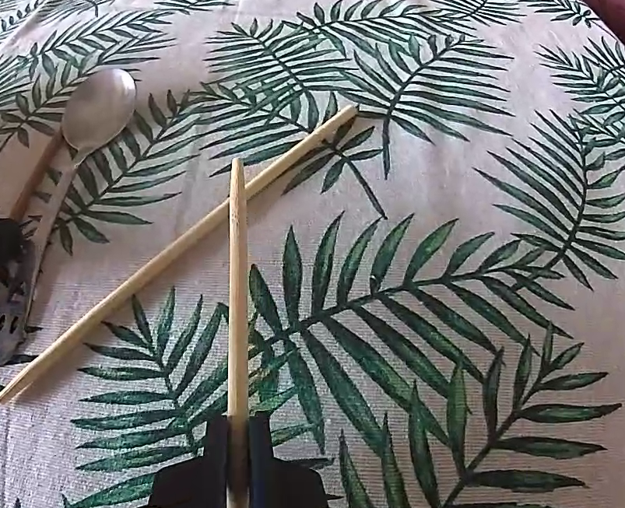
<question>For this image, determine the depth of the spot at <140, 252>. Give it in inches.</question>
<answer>~6.9 in</answer>
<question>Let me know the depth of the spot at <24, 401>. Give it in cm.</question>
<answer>~13.8 cm</answer>
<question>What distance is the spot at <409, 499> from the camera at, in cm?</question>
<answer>~12.2 cm</answer>
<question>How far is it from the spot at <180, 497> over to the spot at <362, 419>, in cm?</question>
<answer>~6.8 cm</answer>
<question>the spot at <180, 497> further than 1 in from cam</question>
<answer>yes</answer>
